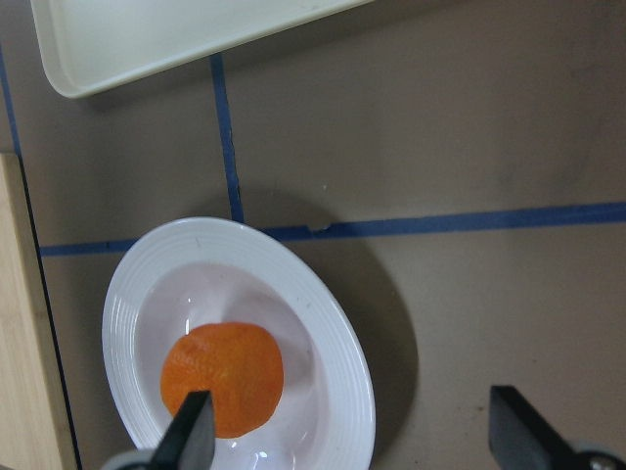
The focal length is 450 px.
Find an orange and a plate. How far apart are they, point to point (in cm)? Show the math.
Orange: at (231, 359), depth ≈ 27.2 cm
Plate: at (197, 271), depth ≈ 31.2 cm
Gap across the image ≈ 5.8 cm
Depth gap = 31.2 − 27.2 = 4.0 cm
Straight-line distance = √(gap across the image² + depth gap²) = √(5.8² + 4.0²) = 7.0 cm
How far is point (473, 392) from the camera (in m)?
0.26
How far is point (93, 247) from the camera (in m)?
0.40
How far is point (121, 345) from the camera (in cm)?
35.3
